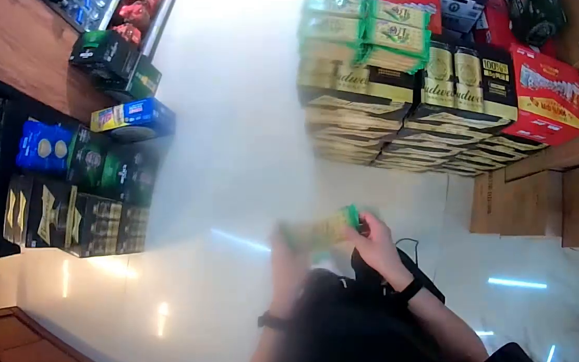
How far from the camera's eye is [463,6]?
789 mm

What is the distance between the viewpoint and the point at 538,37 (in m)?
0.648

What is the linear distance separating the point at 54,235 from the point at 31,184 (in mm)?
220

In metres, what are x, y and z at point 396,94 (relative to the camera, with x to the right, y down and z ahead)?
(0.242, -0.195, 0.681)

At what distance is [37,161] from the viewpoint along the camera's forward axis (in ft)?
3.061

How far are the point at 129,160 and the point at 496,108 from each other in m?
1.481

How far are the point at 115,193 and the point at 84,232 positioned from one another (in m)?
0.300

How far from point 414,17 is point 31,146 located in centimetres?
128.0

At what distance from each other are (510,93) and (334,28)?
477mm

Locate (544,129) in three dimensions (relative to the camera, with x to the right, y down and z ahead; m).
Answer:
(0.703, -0.131, 0.668)

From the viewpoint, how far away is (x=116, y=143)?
1387mm

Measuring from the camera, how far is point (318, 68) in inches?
27.47

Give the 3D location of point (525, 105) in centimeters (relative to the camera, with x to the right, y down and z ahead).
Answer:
(60.1, -18.5, 63.7)

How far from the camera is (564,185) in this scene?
75.9 cm

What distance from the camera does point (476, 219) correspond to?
135.7 centimetres

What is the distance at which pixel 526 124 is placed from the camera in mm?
669

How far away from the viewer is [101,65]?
4.048 ft
